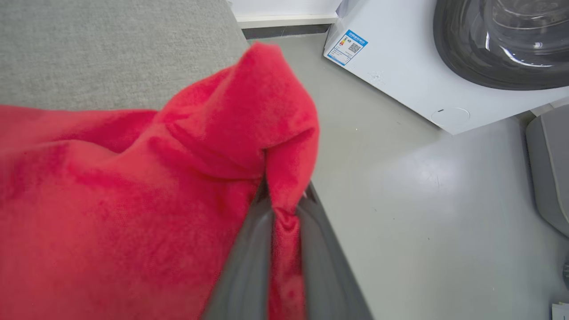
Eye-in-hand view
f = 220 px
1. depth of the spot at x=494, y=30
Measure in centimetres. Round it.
That's 45 cm.
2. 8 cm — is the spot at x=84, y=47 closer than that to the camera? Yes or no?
No.
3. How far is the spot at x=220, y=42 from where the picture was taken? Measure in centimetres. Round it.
It's about 19 cm away.
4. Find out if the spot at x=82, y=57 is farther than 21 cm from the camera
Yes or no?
No.
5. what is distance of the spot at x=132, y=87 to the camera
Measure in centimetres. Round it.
Maybe 14 cm.
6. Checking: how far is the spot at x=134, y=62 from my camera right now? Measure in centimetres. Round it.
It's about 14 cm away.
